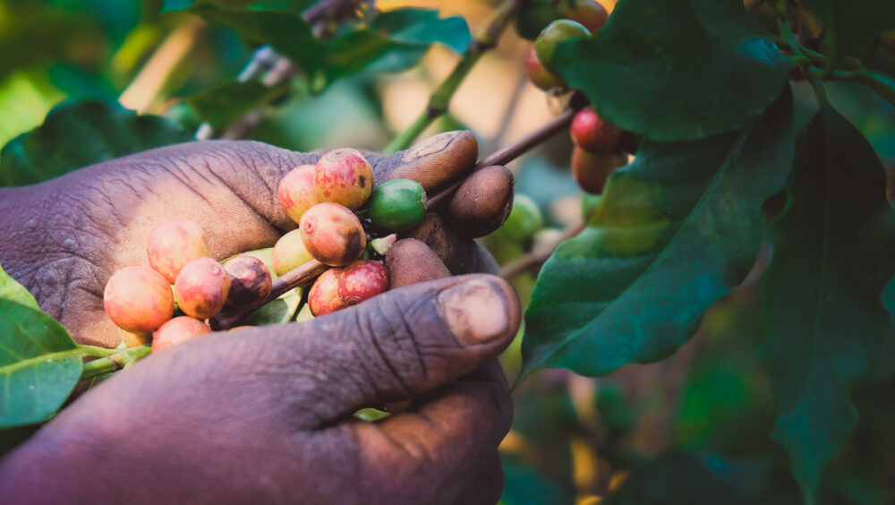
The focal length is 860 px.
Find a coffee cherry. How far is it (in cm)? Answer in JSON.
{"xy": [138, 299], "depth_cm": 17.9}
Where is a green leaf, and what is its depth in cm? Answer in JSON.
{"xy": [659, 248], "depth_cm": 18.1}
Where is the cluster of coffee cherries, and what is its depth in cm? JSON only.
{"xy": [248, 278], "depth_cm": 18.4}
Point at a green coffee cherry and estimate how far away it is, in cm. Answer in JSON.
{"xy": [397, 205], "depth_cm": 19.1}
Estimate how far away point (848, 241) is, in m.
0.186
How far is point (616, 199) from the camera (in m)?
0.182
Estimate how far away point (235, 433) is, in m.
0.164
